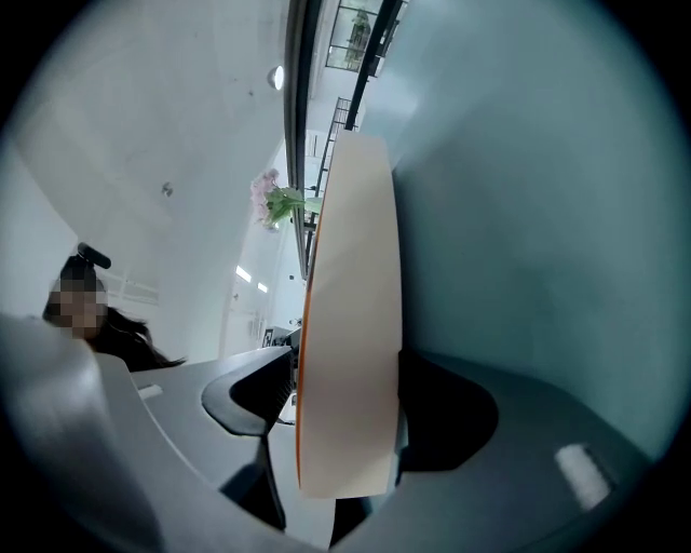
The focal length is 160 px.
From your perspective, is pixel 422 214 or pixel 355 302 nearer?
pixel 355 302

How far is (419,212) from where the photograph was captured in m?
0.12

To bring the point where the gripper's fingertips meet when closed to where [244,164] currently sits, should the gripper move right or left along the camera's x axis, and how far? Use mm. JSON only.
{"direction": "left", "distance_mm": 2068}

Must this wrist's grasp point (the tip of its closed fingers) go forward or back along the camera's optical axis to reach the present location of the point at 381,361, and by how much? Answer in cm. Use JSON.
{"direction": "back", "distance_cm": 3.1}

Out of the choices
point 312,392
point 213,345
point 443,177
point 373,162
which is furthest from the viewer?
point 213,345

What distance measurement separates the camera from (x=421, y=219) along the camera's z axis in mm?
117

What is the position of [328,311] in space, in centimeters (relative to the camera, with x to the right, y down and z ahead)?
(-0.9, 2.0, 8.0)

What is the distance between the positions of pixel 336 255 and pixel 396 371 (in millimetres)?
70

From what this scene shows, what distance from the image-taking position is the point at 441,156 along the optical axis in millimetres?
88

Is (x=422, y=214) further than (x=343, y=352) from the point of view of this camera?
Yes

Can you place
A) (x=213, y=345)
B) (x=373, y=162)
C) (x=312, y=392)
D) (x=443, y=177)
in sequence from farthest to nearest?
(x=213, y=345)
(x=373, y=162)
(x=443, y=177)
(x=312, y=392)

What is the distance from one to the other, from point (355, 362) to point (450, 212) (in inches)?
3.76

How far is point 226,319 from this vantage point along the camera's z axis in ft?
7.10

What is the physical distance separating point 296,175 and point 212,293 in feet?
7.99

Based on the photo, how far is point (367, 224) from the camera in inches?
3.89

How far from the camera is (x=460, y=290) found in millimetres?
69

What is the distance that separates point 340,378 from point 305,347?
2.3 cm

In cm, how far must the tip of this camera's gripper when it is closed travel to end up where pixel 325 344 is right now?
3.6

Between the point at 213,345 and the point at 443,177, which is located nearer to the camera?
the point at 443,177

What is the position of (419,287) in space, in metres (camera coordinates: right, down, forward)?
(0.046, 0.011, 0.097)

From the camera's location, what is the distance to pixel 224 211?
7.756ft

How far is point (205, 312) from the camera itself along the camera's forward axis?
196.5cm

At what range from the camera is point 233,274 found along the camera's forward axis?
2361 millimetres

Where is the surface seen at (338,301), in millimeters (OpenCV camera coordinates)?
(-4, 16, 83)

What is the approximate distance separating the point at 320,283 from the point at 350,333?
3.0 cm

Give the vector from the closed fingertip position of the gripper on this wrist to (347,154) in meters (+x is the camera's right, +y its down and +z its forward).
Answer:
(0.008, -0.144, 0.006)

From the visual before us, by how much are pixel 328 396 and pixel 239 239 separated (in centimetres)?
310.6
